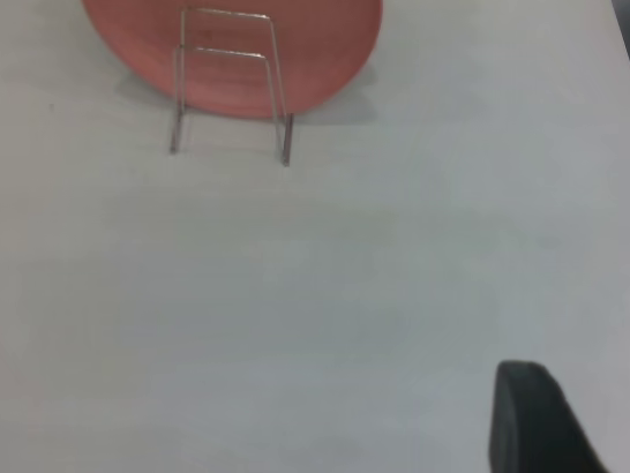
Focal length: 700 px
From where this photo was taken, how far away is point (576,218)?
about 51.8 centimetres
depth from camera for point (524,16)
about 63.0 centimetres
Find the depth of point (129,209).
about 49.8 centimetres
